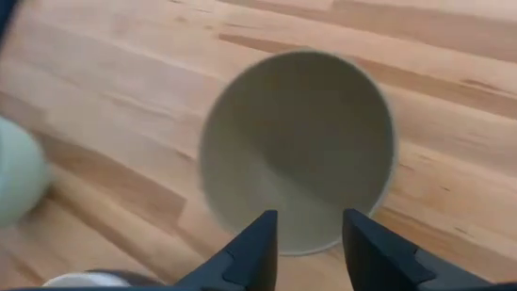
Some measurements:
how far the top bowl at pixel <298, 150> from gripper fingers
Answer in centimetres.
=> 19 centimetres.
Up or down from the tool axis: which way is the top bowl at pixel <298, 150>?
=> Down.
